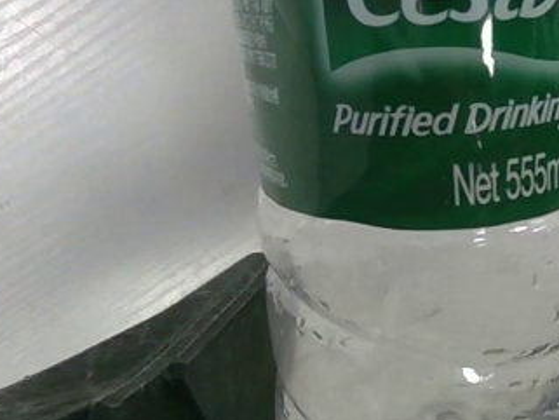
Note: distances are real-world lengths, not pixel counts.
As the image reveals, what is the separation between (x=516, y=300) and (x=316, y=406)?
0.035 meters

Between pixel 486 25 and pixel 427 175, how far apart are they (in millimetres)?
20

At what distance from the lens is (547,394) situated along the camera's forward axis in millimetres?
105

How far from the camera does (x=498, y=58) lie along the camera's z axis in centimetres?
8.8

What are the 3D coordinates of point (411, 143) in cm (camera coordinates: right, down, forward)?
(1.6, -0.8, 9.3)

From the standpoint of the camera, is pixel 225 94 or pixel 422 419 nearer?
pixel 422 419

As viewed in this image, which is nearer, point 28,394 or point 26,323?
point 28,394

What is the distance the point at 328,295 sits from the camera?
10.6cm

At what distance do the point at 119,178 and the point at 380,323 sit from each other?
0.183 metres

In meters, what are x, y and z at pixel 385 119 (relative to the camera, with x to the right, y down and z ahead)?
(0.013, -0.011, 0.092)

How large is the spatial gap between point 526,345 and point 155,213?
7.53 inches

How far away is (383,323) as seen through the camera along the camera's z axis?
0.103m

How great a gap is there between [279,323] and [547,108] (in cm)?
6.2

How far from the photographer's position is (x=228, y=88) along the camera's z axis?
27.7cm

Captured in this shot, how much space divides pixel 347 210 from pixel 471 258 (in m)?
0.017

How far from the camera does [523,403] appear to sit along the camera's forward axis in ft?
0.342

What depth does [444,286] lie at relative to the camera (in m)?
0.098

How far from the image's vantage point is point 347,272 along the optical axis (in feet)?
0.337

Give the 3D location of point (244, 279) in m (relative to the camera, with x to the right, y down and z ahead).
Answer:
(-0.005, 0.011, 0.131)

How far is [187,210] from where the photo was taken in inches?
10.99

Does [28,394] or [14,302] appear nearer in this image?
[28,394]
